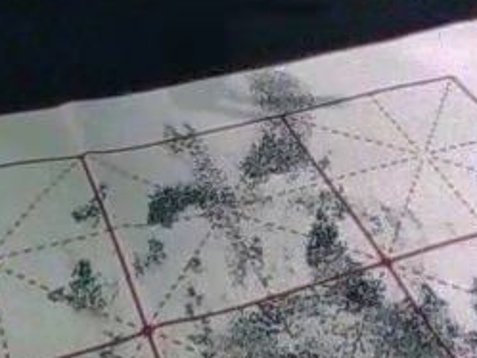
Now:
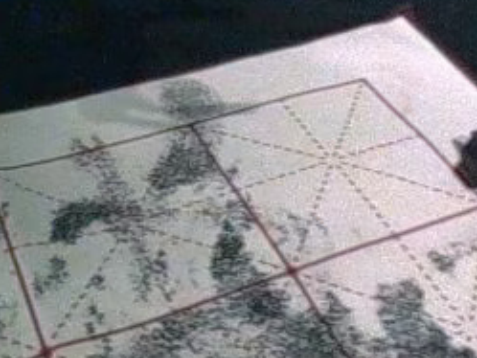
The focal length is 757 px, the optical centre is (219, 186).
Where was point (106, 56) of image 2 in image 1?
[195, 46]
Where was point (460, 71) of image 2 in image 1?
out of view
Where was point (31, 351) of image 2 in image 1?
[133, 328]
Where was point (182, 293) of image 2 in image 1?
[279, 279]
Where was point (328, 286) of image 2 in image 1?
[423, 278]
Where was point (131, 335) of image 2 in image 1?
[229, 318]
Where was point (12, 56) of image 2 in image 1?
[104, 44]
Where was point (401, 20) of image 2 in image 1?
out of view
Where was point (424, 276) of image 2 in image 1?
out of view
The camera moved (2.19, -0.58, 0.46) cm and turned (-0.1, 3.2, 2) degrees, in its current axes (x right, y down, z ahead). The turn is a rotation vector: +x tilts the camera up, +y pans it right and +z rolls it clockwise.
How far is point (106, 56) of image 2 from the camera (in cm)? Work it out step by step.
Same point in image 1: (195, 46)
Lens distortion: small
With the camera's turn undone = (195, 46) rotated by (0.1, -3.2, -2) degrees = (148, 46)
Parallax in x = 148 - 106 = 42 px
Pixels from centre = 148 - 219 = -71 px
Depth = (focal length × move right - pixels from centre × move ahead) / parallax = (757 × 2.19 - (-71) × 0.46) / 42 = (1657.83 - (-32.66)) / 42 = 1690.49 / 42 = 40.2 cm
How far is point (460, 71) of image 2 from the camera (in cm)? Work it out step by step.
Same point in image 1: out of view, so can't triangulate
Depth by eye ≈ 39.9 cm
